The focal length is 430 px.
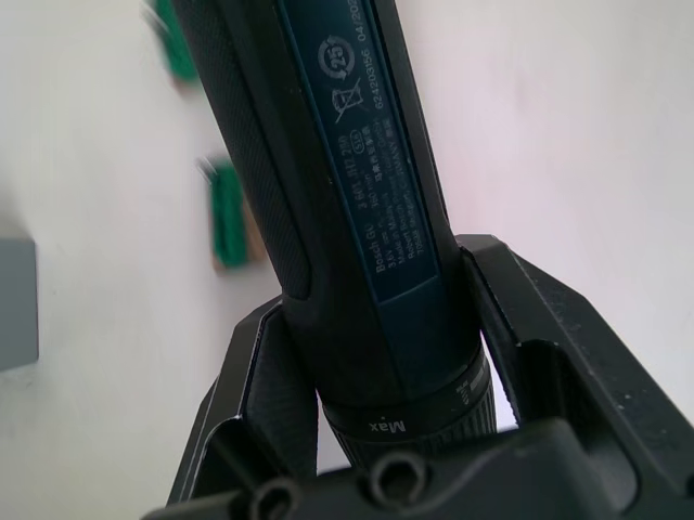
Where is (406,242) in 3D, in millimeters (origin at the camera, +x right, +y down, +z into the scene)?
(9, -2, 67)

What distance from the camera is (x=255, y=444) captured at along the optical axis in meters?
0.063

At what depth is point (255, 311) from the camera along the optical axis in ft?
0.271

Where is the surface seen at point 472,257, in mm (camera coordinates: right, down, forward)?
(22, 0, 74)

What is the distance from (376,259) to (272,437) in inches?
1.25

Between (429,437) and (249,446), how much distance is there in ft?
0.109

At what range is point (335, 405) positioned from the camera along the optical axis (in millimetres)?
80

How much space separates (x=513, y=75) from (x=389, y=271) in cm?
13.2

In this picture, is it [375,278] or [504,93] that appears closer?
[375,278]

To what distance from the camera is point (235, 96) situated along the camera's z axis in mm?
60

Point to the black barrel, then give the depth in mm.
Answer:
[348, 163], 61 mm

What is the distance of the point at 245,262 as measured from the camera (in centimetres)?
17.6

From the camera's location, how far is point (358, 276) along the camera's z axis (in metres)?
0.066

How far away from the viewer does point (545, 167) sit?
0.518 feet

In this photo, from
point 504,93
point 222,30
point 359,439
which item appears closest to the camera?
point 222,30

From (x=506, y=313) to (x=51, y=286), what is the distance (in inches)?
7.98

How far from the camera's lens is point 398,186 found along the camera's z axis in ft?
0.211

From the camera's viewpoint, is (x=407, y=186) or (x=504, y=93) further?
(x=504, y=93)
